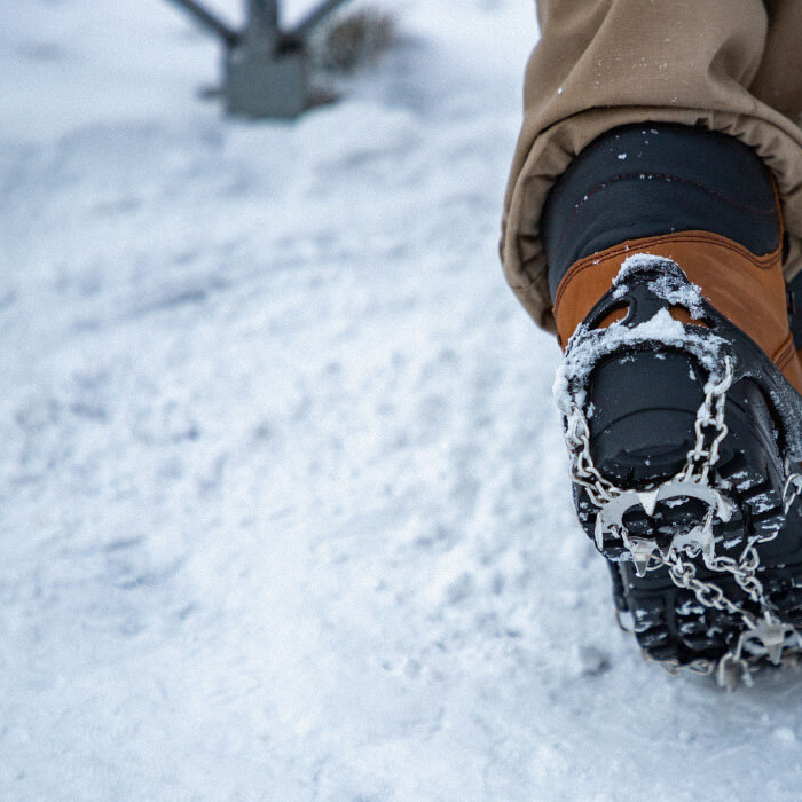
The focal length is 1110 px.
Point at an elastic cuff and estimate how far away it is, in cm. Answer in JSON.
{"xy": [658, 193], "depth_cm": 54.3}
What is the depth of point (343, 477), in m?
0.803
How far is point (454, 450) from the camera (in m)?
0.823
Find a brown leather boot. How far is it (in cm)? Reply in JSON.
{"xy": [712, 460], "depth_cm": 48.2}
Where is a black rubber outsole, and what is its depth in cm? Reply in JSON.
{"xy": [784, 571], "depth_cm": 57.8}
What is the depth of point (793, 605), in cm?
59.0
